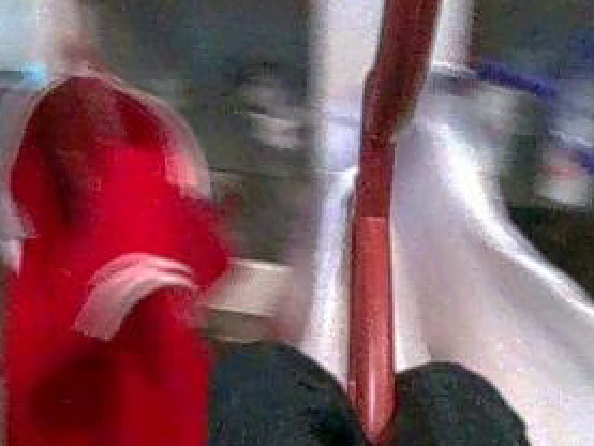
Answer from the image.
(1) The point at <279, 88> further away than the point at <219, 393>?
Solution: Yes
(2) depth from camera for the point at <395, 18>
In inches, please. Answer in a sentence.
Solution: The z-distance from the camera to the point at <395, 18> is 3.6 inches.
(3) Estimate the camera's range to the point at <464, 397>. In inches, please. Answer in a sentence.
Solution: The camera's distance to the point at <464, 397> comes out to 3.2 inches.
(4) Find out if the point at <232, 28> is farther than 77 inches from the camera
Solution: No
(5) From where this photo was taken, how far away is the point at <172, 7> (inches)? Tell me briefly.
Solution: The depth of the point at <172, 7> is 36.4 inches.
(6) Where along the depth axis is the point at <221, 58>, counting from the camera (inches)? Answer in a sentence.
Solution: In camera coordinates, the point at <221, 58> has a depth of 37.3 inches.
